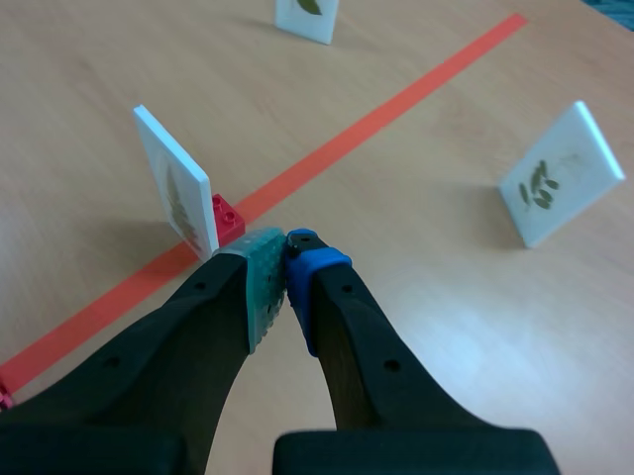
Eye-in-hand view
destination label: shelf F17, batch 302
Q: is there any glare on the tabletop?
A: yes, a bright patch at lower right
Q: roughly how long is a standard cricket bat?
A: it can be up to about 96.5 cm long, or 38 inches.
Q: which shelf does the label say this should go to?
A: the label says it should go to shelf F17.
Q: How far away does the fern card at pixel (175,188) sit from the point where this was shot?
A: 21.7 cm.
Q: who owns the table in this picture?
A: i can't tell who owns it from a photo.
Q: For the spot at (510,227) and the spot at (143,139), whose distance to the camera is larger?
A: The spot at (510,227).
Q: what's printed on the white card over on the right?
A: it has a small dark green sprig of leaves on it.
